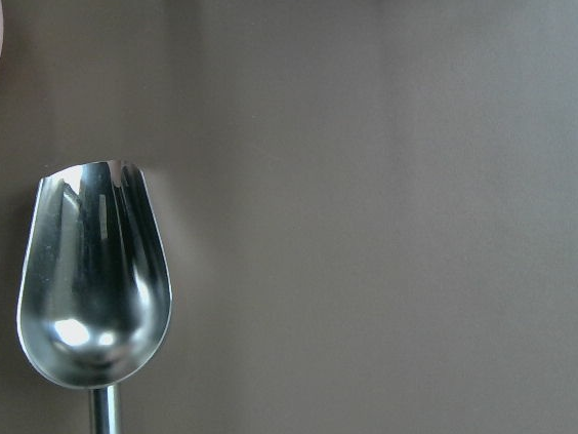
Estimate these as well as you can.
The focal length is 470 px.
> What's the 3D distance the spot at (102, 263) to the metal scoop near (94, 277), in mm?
10 mm
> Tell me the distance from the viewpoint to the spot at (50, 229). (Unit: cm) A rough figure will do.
32 cm
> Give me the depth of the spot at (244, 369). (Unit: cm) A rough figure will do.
34 cm
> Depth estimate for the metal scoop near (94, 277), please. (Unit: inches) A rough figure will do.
12 in
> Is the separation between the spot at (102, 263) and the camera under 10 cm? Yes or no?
No
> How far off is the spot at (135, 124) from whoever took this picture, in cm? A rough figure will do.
34 cm
